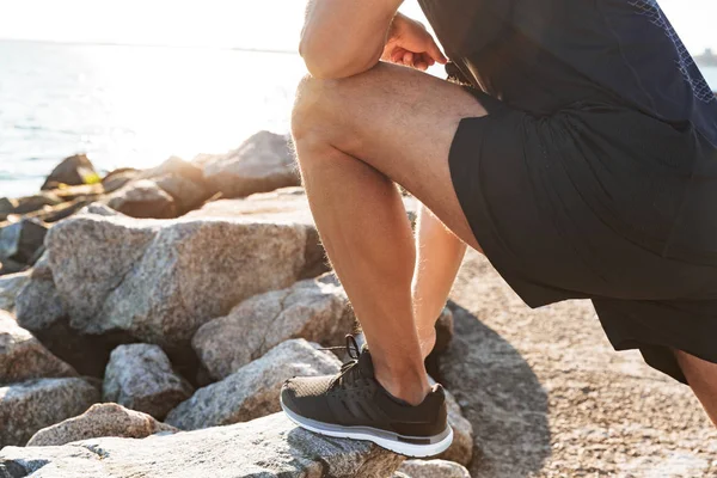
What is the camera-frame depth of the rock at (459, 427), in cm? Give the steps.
Opposite edges: (446, 389), (441, 458)
Physical size across the line of sight ~ 30.7 cm
Size in pixels = sqrt((446 - 441)**2 + (458 - 389)**2) = 69 px
Focal length ~ 830 px
Depth = focal length * physical size / size in pixels = 830 * 30.7 / 69 = 369.3 cm
